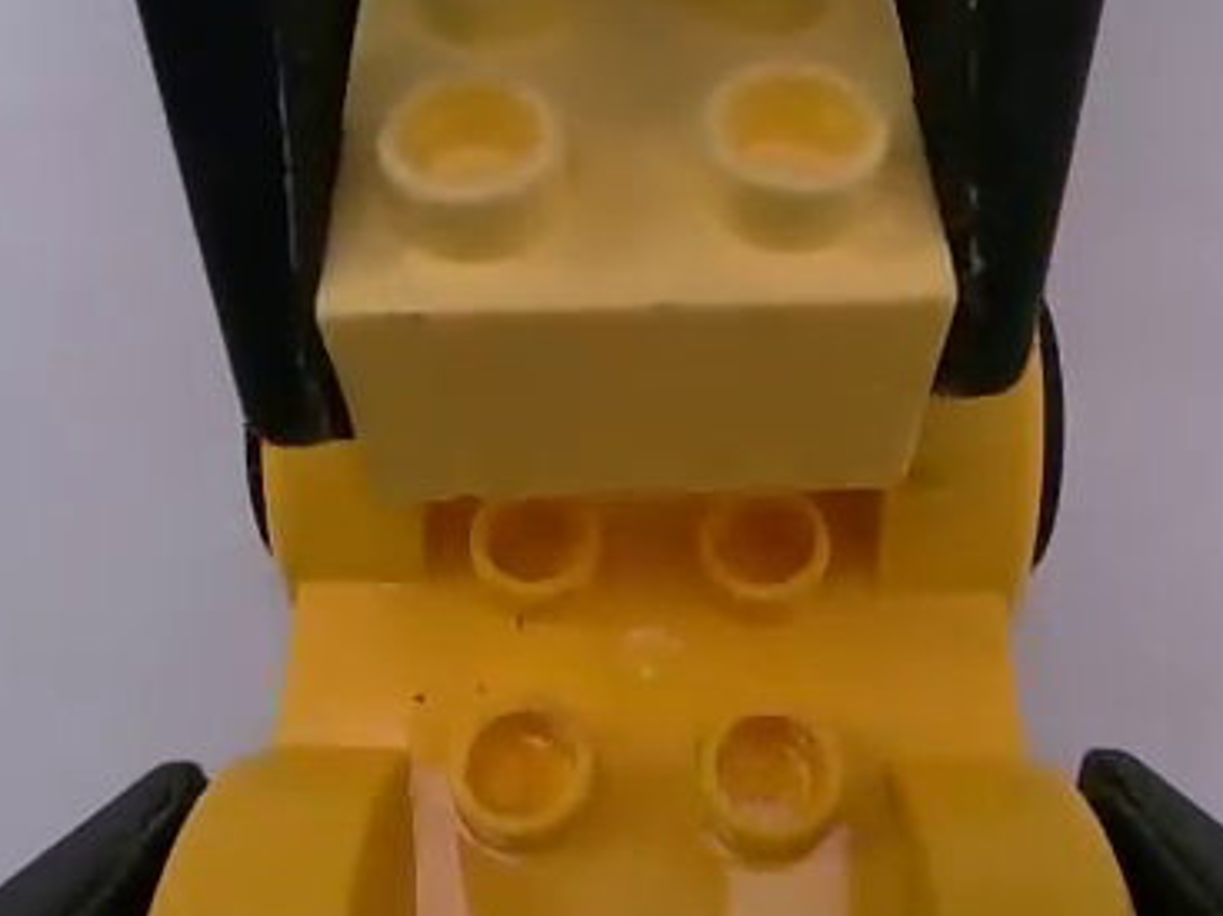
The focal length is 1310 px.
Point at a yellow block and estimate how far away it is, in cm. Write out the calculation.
Location: (638, 244)
Edge pixels: (337, 197), (927, 180)
Span in the image = √((927 - 337)² + (197 - 180)²) = 590 px
Real span ≈ 3.4 cm
Depth = focal length × real span / span in the image = 1310 × 3.4 / 590 = 7.5 cm
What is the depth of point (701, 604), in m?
0.093
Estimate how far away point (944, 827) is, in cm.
7.8
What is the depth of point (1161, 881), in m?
0.076
